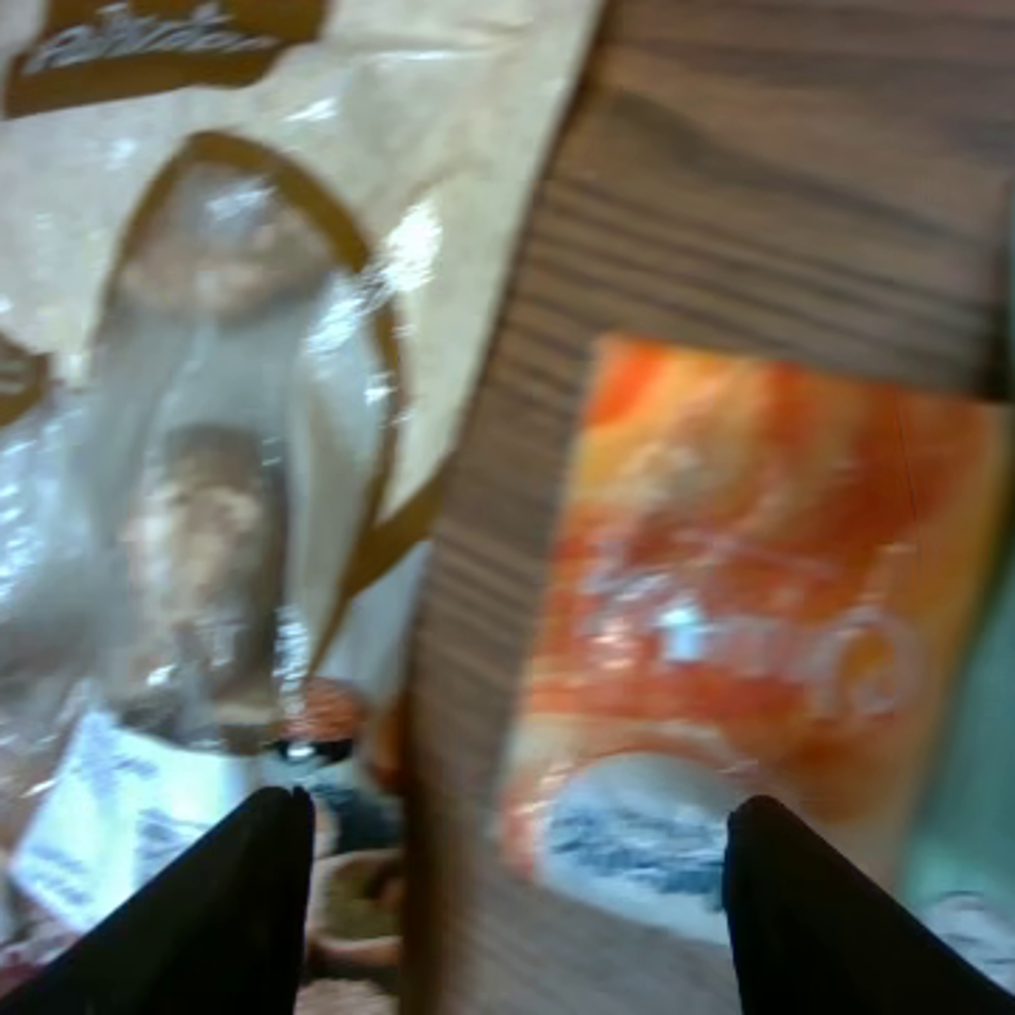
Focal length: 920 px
1. From which side should air be blown at the beige PanTree pouch to move it toward the photo's middle, right or left? Return JSON.
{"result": "left"}
2. If I crop a thin strip at a time from the left side, which of the beige PanTree pouch or the packet seen at (773, 539) stays in the picture longer? Return JSON.
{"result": "the packet"}
